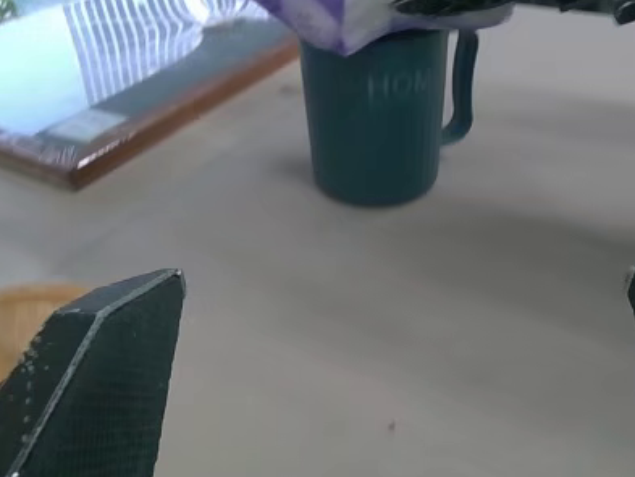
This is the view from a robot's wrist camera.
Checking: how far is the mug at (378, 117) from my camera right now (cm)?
30.9
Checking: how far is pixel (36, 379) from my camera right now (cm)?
6.7
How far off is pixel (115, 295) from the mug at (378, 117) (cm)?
24.0
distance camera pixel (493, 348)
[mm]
251
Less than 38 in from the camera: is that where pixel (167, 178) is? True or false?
true
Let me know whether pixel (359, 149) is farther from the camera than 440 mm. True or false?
false
